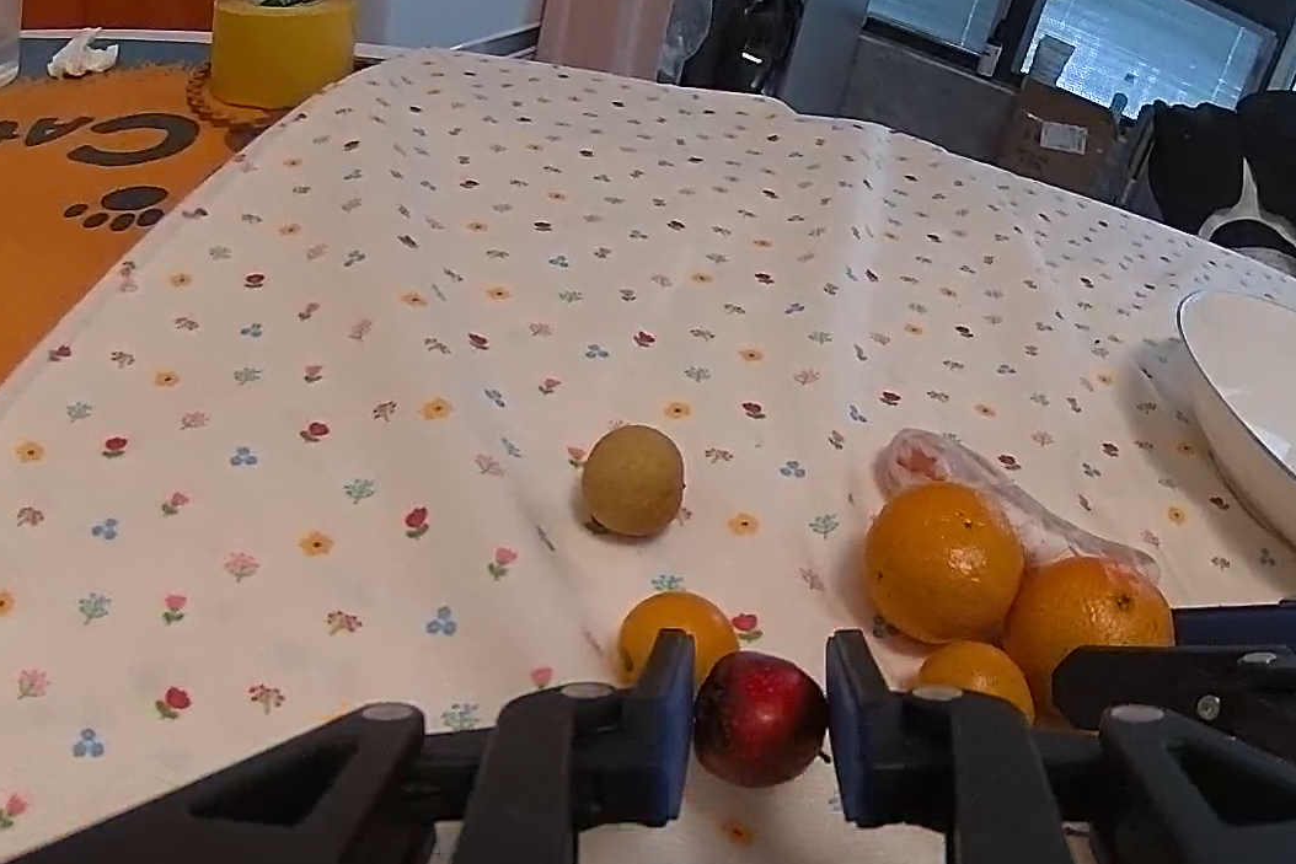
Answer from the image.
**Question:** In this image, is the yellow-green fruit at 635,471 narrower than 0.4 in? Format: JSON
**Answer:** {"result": false}

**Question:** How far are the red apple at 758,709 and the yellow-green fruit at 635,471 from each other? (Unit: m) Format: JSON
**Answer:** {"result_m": 0.10}

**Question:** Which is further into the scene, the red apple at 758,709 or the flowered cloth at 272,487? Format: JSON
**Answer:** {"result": "flowered cloth"}

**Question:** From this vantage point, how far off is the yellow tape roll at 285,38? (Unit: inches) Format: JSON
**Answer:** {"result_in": 15}

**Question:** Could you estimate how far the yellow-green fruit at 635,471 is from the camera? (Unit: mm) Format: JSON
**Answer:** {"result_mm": 217}

